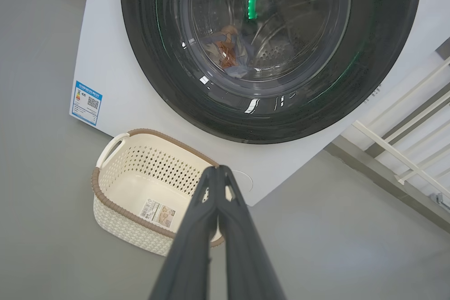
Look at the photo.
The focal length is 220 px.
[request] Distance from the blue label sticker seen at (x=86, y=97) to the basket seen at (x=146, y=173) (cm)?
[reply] 23.8 cm
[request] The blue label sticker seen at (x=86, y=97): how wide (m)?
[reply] 0.071 m
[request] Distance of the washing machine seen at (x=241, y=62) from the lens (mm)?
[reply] 512 mm
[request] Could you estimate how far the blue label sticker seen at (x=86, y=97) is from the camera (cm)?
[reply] 53.1 cm
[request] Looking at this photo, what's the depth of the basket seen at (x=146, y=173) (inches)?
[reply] 22.8 in
